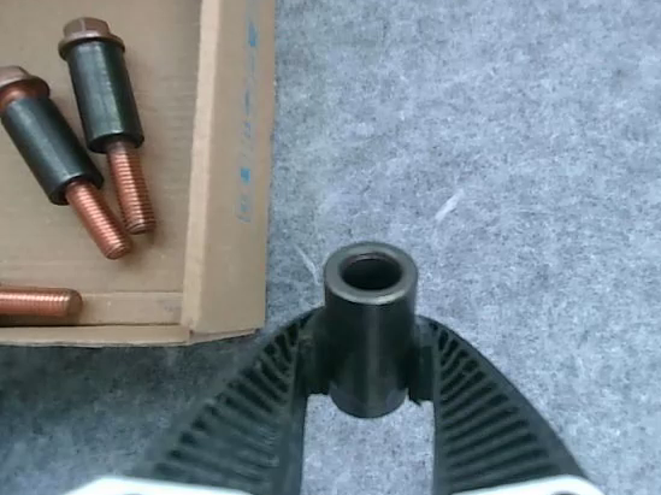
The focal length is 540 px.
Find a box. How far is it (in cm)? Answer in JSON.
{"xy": [188, 0], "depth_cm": 20.3}
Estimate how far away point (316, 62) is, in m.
0.198
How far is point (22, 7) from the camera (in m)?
0.207
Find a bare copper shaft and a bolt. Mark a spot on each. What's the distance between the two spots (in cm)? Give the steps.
Bare copper shaft: at (87, 200), depth ≈ 18.1 cm
Bolt: at (92, 49), depth ≈ 18.2 cm
Gap across the image ≈ 5.0 cm
Depth gap = 18.2 - 18.1 = 0.1 cm
Total distance = √(gap across the image² + depth gap²) = √(5.0² + 0.1²) = 5.0 cm
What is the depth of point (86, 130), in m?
0.181
